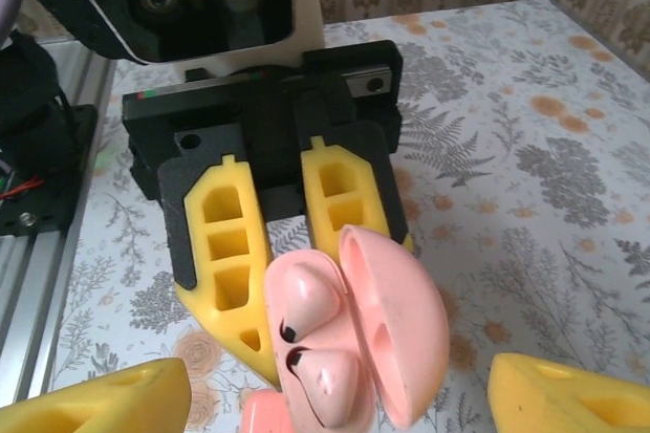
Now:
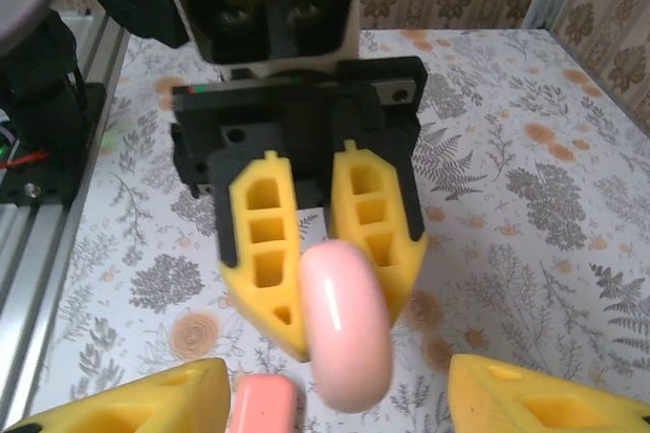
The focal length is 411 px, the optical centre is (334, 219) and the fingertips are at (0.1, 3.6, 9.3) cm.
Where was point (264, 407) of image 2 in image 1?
[272, 424]
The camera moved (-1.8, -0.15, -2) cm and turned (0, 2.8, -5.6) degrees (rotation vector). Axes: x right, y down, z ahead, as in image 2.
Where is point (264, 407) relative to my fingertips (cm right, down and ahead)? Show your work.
In image 1: (272, 424)
Lens distortion: small
With the camera's turn undone = (272, 424) rotated by (0, -2.8, 5.6) degrees = (231, 418)
Disparity in x = 231 − 264 = -33 px
Pixels from centre = 231 − 334 = -103 px
Depth = (focal length × move right − pixels from centre × move ahead) / disparity = (411 × (-1.8) − (-103) × (-2)) / (-33) = (-739.8 − 206) / (-33) = -945.8 / (-33) = 28.7 cm
Right of the camera = (x − centre x) × depth / focal length = (264 − 334) × 28.7 / 411 = -4.9 cm
Down from the camera = (y − centre y) × depth / focal length = (407 − 219) × 28.7 / 411 = 13.1 cm
From the fingertips = (right, down, depth) − fingertips = (-4.9, 13.1, 28.7) − (0.1, 3.6, 9.3) = (-5.0, 9.5, 19.4) cm
Would the fingertips close on that exact spot? no
